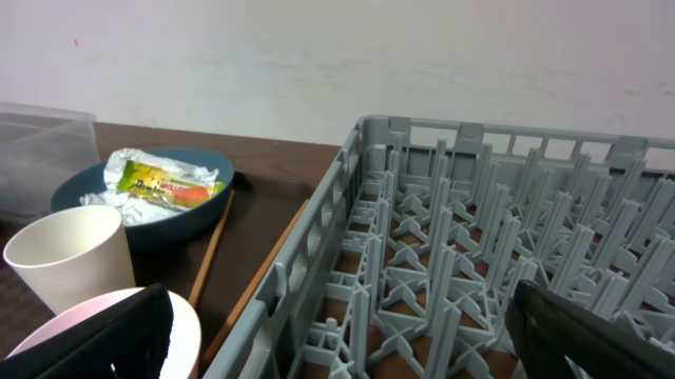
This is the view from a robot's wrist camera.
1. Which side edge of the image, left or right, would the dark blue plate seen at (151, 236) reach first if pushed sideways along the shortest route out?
left
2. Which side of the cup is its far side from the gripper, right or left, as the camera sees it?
left
